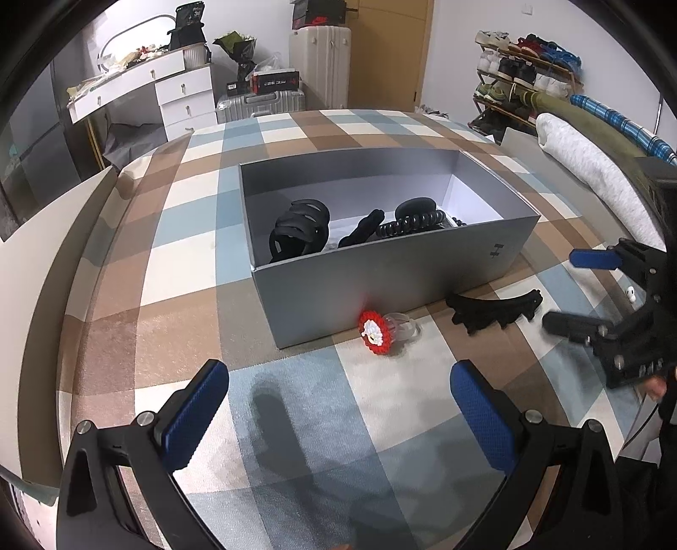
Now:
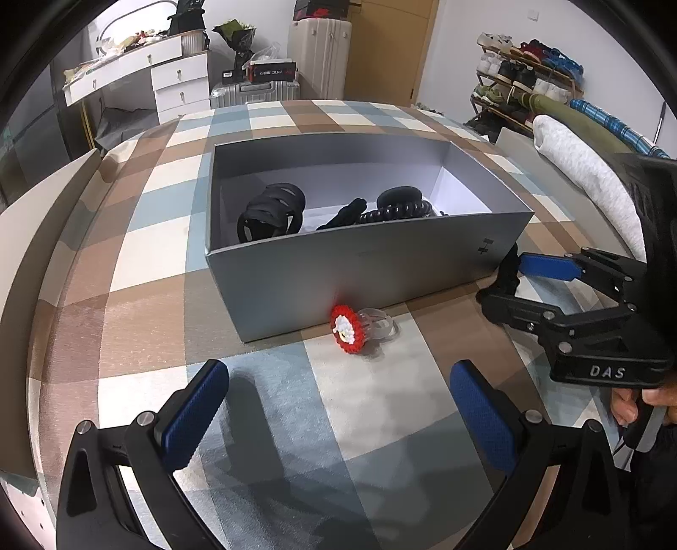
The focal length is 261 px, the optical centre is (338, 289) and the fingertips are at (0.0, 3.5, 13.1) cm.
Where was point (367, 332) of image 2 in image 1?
[393, 334]
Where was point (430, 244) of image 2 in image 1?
[446, 252]
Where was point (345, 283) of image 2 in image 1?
[372, 291]
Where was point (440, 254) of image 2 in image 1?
[456, 260]
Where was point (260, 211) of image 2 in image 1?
[289, 227]
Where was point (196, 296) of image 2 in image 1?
[229, 308]
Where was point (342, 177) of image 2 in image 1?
[359, 189]
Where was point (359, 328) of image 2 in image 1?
[386, 330]
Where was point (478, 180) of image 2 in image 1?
[487, 186]
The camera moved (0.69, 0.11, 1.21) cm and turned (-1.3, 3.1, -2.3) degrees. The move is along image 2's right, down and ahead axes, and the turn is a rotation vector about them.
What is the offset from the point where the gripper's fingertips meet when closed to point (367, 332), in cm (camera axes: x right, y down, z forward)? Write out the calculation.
In image 1: (393, 334)
Lens distortion: small
Corrected for the turn = (393, 334) rotated by (1.3, -3.1, 2.3) degrees = (377, 329)
Disparity in x = 377 - 367 = 10 px
Pixels from centre = 377 - 338 = 39 px
Depth = (focal length · move right - pixels from centre · move ahead) / disparity = (261 · 0.69 - 39 · 1.21) / 10 = (180.09 - 47.19) / 10 = 132.9 / 10 = 13.3 cm
Right of the camera = (x - centre x) · depth / focal length = (367 - 338) · 13.3 / 261 = 1.5 cm
Down from the camera = (y - centre y) · depth / focal length = (332 - 289) · 13.3 / 261 = 2.2 cm
Offset = (right, down, depth) - fingertips = (1.5, 2.2, 13.3) - (0.0, 3.5, 13.1) = (1.5, -1.3, 0.2) cm
Between the fingers? maybe
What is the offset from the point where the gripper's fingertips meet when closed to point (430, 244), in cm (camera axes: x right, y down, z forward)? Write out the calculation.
In image 1: (446, 252)
Lens distortion: small
Corrected for the turn = (446, 252) rotated by (1.3, -3.1, 2.3) degrees = (432, 251)
Disparity in y = 251 - 244 = 7 px, too small to triangulate
Depth ≈ 11.3 cm
Right of the camera ≈ 4.2 cm
Down from the camera ≈ -2.0 cm
Offset = (right, down, depth) - fingertips = (4.2, -2.0, 11.3) - (0.0, 3.5, 13.1) = (4.2, -5.5, -1.8) cm
Between the fingers? no
